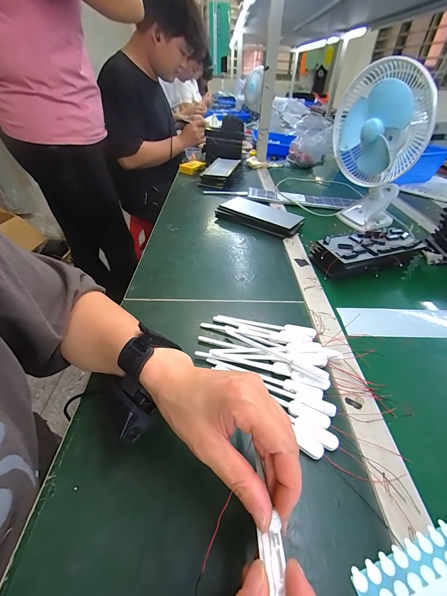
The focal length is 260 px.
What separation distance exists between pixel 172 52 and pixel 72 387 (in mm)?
1400

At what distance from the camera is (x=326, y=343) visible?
350mm

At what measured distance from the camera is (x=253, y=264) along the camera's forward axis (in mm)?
519

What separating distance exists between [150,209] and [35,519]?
4.031 ft

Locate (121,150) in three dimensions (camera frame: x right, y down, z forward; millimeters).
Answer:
(-412, -599, 1079)

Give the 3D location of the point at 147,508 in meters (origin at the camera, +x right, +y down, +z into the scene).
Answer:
(-0.066, 0.184, 0.229)

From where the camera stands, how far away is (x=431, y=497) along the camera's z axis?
23.2 cm

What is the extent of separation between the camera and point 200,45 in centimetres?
103.1

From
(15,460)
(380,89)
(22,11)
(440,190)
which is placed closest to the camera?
(15,460)

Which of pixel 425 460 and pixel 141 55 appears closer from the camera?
pixel 425 460

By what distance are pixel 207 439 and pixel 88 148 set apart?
0.946 m

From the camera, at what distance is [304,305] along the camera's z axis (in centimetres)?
42.6

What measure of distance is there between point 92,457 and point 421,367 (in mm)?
407

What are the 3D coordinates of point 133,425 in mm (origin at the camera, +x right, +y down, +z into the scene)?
(-79, 112, 231)

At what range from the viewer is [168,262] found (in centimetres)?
51.0

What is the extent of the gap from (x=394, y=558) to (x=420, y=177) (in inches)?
40.69

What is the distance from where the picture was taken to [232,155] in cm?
96.8

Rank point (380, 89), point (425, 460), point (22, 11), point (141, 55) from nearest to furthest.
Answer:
1. point (425, 460)
2. point (380, 89)
3. point (22, 11)
4. point (141, 55)

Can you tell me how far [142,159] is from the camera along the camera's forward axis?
1086 mm

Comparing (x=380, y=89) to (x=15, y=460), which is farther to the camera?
(x=380, y=89)

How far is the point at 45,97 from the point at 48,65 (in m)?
0.071

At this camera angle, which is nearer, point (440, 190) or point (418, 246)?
point (418, 246)

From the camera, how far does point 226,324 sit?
38.3cm
